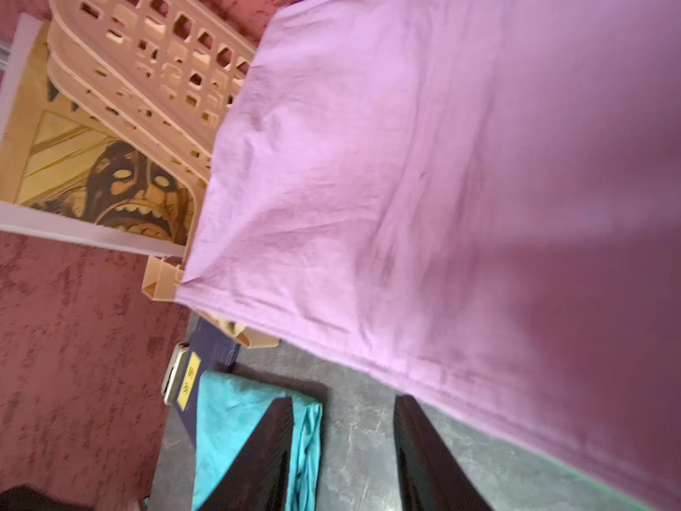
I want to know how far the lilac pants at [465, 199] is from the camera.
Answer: 135 millimeters
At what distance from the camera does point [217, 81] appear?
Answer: 314 millimeters
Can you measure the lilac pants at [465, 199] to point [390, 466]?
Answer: 244 millimeters
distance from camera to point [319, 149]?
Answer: 192 millimeters
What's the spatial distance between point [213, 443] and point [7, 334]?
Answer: 388 millimeters
